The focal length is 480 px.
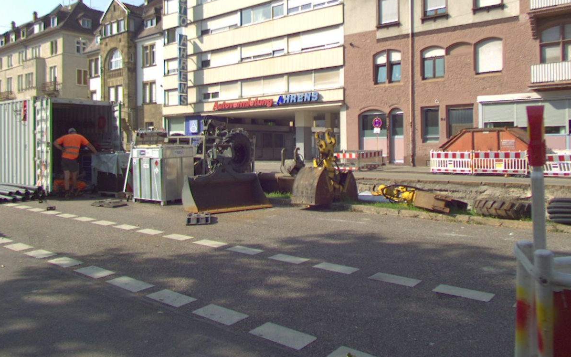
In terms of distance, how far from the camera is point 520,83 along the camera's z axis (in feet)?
81.9

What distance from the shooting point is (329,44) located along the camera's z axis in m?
32.2

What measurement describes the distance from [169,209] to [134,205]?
1.12 m

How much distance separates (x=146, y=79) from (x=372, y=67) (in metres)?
24.5

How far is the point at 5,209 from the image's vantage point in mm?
10568

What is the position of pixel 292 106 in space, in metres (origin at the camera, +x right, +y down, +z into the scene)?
(0.47, -5.10, 34.38)

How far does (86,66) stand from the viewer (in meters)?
58.6

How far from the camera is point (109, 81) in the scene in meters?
47.8

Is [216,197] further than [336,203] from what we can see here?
Yes

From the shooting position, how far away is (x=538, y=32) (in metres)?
24.3

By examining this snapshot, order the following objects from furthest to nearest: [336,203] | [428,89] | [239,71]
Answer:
1. [239,71]
2. [428,89]
3. [336,203]

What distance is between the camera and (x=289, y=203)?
33.3 feet

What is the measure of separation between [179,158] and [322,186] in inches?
137

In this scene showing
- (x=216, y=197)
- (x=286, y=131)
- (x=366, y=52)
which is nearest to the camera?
(x=216, y=197)

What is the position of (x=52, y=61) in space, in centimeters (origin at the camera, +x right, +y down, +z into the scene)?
(-2906, -1413, 5733)

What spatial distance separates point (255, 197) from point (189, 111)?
106 ft

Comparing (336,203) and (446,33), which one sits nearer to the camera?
(336,203)

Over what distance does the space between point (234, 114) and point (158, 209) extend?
28.2 m

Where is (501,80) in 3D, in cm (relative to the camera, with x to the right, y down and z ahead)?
(1147, -506, 2553)

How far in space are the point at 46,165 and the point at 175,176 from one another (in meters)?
3.61

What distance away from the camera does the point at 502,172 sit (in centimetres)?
2114

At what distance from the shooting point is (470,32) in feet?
86.3

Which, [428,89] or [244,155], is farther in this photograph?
[428,89]
